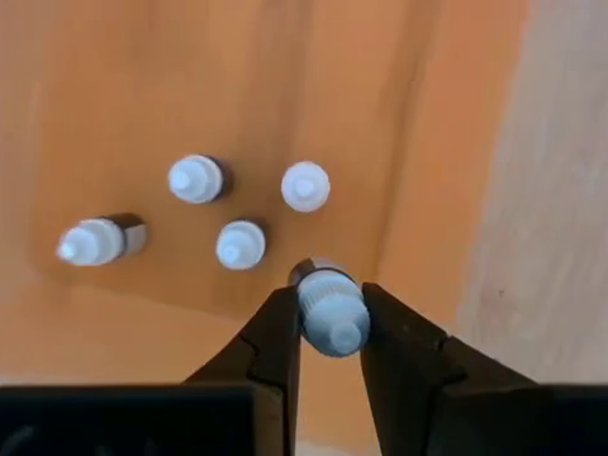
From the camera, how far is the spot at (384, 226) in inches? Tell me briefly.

Along the camera's viewing axis, the spot at (384, 226) is 6.9 inches out.

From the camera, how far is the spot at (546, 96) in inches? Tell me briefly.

Along the camera's viewing axis, the spot at (546, 96) is 6.8 inches out.

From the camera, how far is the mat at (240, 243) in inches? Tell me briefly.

Along the camera's viewing axis, the mat at (240, 243) is 5.8 inches out.

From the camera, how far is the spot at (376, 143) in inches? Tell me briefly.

Along the camera's viewing axis, the spot at (376, 143) is 6.8 inches out.

